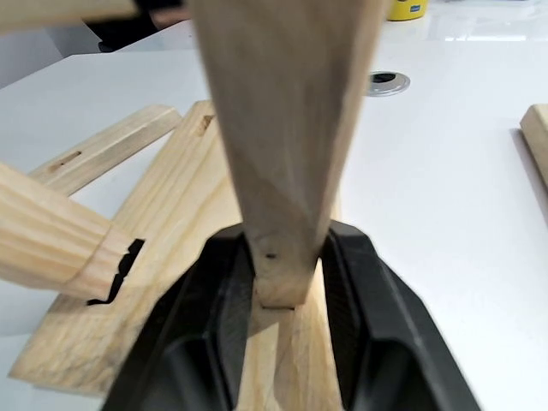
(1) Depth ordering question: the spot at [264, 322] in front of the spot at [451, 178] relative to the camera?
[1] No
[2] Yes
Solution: 2
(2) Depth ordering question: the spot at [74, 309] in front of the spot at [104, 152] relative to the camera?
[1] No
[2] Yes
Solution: 2
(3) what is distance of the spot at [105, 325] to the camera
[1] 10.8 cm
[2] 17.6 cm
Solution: 1
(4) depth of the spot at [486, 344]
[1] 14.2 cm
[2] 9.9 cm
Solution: 2
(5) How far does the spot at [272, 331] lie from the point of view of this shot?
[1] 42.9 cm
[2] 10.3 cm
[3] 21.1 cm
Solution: 2
